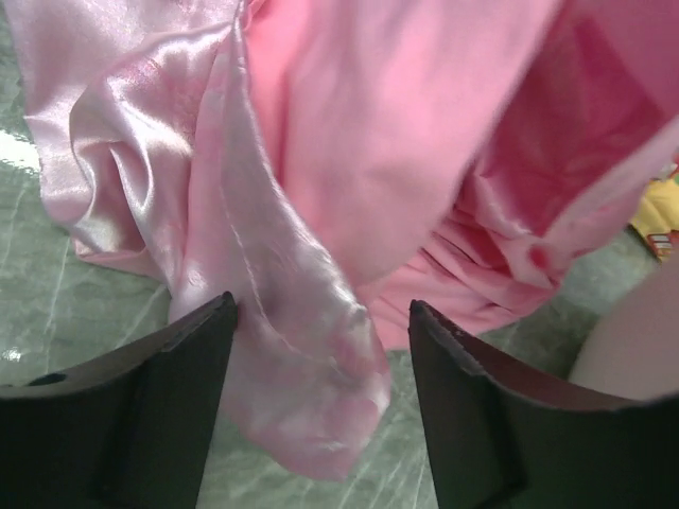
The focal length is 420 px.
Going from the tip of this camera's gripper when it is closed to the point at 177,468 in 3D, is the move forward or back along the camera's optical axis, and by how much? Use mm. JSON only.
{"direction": "back", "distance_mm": 51}

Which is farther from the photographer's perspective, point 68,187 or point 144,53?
point 68,187

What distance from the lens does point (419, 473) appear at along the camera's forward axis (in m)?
0.346

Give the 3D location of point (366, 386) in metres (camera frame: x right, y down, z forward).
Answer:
(0.010, 0.046, 0.149)

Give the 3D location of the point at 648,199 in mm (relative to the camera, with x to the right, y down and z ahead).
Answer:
(354, -65, 468)

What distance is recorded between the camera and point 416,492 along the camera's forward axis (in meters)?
0.345

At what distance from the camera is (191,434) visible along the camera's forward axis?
10.8 cm

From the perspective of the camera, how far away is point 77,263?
0.672 feet

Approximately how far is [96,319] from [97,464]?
16.6cm

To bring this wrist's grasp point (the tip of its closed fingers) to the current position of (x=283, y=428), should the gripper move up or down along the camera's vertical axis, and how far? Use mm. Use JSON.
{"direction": "down", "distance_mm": 53}

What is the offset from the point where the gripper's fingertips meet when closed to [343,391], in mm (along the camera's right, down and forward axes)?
(8, 32, 4)

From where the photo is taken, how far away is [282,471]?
274mm

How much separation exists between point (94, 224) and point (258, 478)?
7.26 inches

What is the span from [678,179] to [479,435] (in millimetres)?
525

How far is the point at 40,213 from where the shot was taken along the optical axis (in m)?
0.196

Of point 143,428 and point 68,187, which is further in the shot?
point 68,187

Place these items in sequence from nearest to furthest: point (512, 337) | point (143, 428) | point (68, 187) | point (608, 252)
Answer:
point (143, 428) < point (68, 187) < point (512, 337) < point (608, 252)

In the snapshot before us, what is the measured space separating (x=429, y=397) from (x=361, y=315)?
3.3cm

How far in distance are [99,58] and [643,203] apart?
0.546 meters

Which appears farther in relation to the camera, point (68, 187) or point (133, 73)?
point (68, 187)

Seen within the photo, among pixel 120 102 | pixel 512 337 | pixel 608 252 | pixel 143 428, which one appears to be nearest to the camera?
pixel 143 428

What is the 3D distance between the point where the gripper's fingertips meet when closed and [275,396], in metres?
0.046

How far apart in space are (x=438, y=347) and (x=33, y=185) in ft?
0.653

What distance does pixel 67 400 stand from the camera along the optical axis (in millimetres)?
59

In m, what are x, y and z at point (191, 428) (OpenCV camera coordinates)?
(-0.038, 0.045, 0.108)

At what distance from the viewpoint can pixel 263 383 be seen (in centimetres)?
16.6

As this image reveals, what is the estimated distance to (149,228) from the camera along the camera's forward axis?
0.171 meters
